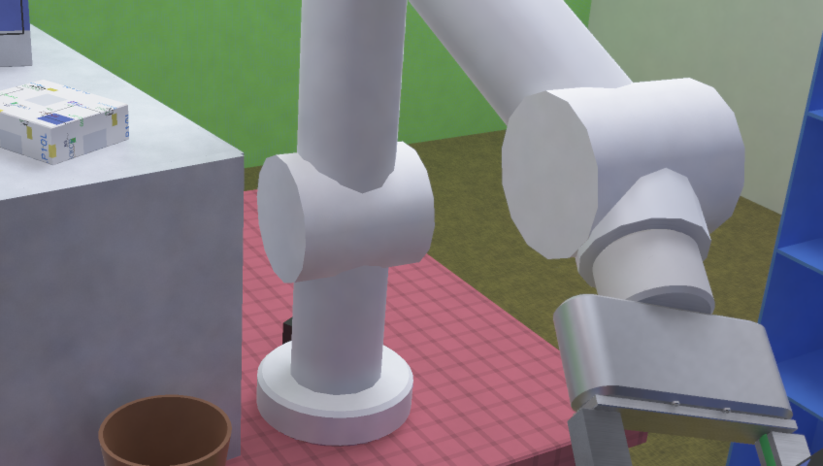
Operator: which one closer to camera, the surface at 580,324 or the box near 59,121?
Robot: The surface at 580,324
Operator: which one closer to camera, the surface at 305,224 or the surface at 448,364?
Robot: The surface at 305,224
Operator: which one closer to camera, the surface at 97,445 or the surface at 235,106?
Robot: The surface at 97,445
